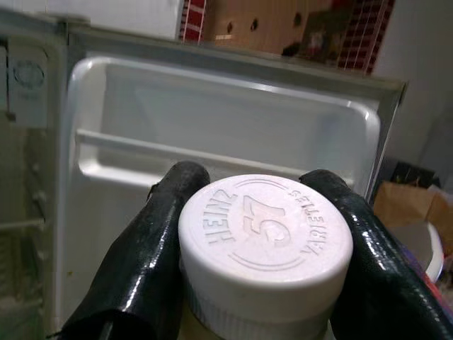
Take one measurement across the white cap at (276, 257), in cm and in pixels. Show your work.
Actual size ≈ 3.4 cm
Opposite edges: (182, 257), (350, 257)
Apparent size = 350 - 182 = 168 px
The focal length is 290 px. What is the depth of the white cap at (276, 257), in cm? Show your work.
Depth = focal length × actual size / apparent size = 290 × 3.4 / 168 = 5.9 cm
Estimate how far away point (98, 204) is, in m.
0.356
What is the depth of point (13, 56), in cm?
43.2
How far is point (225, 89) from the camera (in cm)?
36.2
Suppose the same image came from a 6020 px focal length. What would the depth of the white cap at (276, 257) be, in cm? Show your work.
Depth = focal length × actual size / apparent size = 6020 × 3.4 / 168 = 121.8 cm
